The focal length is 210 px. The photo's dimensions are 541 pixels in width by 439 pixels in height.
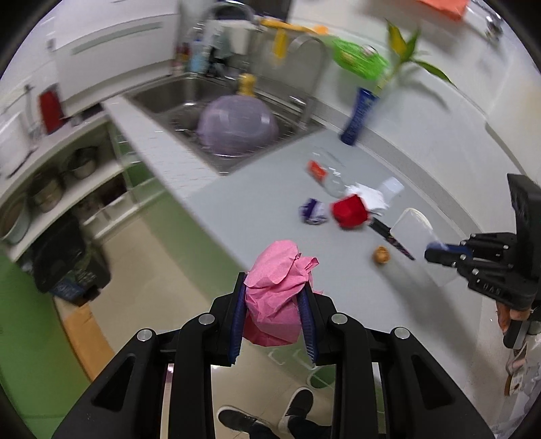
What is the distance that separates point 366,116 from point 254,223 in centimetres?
49.7

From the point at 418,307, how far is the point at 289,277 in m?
0.348

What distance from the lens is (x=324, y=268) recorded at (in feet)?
1.014

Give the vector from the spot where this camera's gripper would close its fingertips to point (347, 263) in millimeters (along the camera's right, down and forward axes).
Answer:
(121, 21, 191)

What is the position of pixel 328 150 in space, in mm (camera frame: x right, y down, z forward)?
(147, -206, 506)

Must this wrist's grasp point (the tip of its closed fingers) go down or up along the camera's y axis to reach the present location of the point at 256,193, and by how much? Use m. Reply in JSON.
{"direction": "up", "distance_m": 0.098}

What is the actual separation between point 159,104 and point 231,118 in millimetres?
596

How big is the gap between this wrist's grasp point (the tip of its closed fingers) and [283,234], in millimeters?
200

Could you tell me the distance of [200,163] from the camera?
15.27 inches

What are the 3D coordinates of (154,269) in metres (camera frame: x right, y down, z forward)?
(-0.681, 0.235, 1.038)

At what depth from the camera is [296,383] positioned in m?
0.838

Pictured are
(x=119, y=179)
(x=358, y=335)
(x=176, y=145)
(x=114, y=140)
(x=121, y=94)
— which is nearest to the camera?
(x=358, y=335)

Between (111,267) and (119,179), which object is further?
(119,179)

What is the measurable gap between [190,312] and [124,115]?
941 mm

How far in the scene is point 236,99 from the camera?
43.3 cm

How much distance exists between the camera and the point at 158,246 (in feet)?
3.696

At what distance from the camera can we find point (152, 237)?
1.147 metres

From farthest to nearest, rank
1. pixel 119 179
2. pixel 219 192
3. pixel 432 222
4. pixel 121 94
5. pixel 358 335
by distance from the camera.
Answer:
1. pixel 119 179
2. pixel 121 94
3. pixel 432 222
4. pixel 219 192
5. pixel 358 335

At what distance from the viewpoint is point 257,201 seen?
35.6cm

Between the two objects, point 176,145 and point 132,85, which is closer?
point 176,145

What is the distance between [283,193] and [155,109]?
2.646ft

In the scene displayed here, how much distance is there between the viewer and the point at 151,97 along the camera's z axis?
2.182 ft

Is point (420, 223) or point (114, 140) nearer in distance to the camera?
point (420, 223)

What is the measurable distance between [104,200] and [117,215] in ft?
0.455

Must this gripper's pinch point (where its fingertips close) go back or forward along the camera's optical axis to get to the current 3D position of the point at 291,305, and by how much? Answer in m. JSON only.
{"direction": "back", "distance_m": 0.028}

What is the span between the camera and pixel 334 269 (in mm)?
311

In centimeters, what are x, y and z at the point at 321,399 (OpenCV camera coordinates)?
(25.3, 88.2, 78.5)
